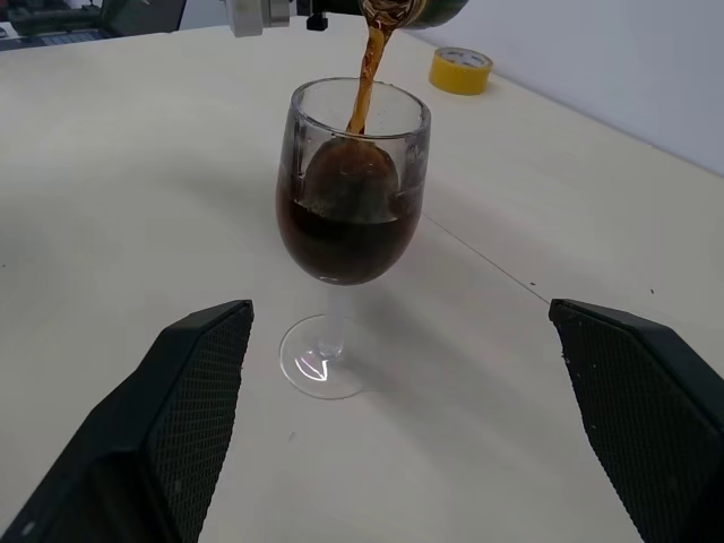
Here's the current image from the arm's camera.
[request] What is the depth value of the spot at (479, 413) in cm?
[reply] about 26.7 cm
[request] I want to know how far the drink at (345, 242) is from the camera. Measure in cm.
[reply] about 19.5 cm
[request] Depth to the spot at (43, 451), please. Measure in cm.
[reply] about 21.7 cm
[request] Determine the distance from the drink at (345, 242) to the spot at (410, 106). Measure in cm.
[reply] about 6.5 cm
[request] I need the actual distance from the spot at (43, 451) to the spot at (506, 290), not the on-screen one. Measure in cm.
[reply] about 31.1 cm
[request] I want to know how far the spot at (341, 311) is from the camera. Measure in cm.
[reply] about 31.1 cm
[request] Report the depth value at the spot at (481, 365). Measure in cm.
[reply] about 29.3 cm
[request] Where along the depth axis is the spot at (410, 106), counting from the camera in cm?
[reply] about 19.3 cm
